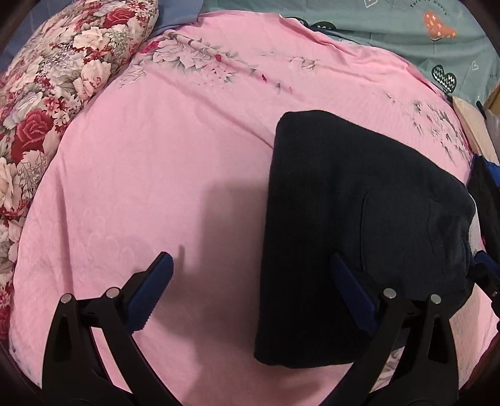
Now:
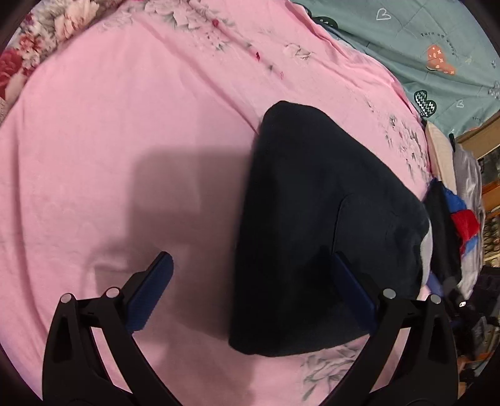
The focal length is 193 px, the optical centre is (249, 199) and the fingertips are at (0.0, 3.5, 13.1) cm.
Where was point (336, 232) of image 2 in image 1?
[362, 231]
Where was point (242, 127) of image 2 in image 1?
[259, 147]
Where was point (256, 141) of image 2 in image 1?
[274, 158]
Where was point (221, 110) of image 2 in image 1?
[238, 136]
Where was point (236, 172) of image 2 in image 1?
[257, 192]
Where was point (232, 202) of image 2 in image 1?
[257, 221]
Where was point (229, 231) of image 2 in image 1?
[257, 249]
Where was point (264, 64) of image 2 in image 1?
[272, 84]
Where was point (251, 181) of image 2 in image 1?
[269, 196]
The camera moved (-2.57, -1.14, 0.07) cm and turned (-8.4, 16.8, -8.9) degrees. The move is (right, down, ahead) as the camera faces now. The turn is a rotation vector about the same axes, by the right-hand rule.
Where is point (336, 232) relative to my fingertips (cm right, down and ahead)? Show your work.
In image 1: (362, 231)
Lens distortion: noticeable, but triangulation still works here
Corrected for the turn = (362, 231) rotated by (8.4, -16.8, 8.9) degrees = (291, 211)
Parallax in x = 291 − 336 = -45 px
Pixels from centre = 291 − 249 = 42 px
Depth = (focal length × move right − pixels from centre × move ahead) ÷ parallax = (193 × (-2.57) − 42 × 0.07) ÷ (-45) = (-496.01 − 2.94) ÷ (-45) = -498.95 ÷ (-45) = 11.1 cm
Right of the camera ≈ 5.4 cm
Down from the camera ≈ 2.1 cm
Offset = (right, down, depth) − fingertips = (5.4, 2.1, 11.1) − (0.0, 3.5, 13.1) = (5.4, -1.4, -2.0) cm
Between the fingers? no
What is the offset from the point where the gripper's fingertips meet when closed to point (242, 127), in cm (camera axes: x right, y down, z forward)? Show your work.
In image 1: (259, 147)
Lens distortion: small
Corrected for the turn = (259, 147) rotated by (8.4, -16.8, 8.9) degrees = (212, 111)
Parallax in x = 212 − 242 = -30 px
Pixels from centre = 212 − 249 = -37 px
Depth = (focal length × move right − pixels from centre × move ahead) ÷ parallax = (193 × (-2.57) − (-37) × 0.07) ÷ (-30) = (-496.01 − (-2.59)) ÷ (-30) = -493.42 ÷ (-30) = 16.4 cm
Right of the camera ≈ -0.6 cm
Down from the camera ≈ -6.4 cm
Offset = (right, down, depth) − fingertips = (-0.6, -6.4, 16.4) − (0.0, 3.5, 13.1) = (-0.6, -9.9, 3.3) cm
Between the fingers? no
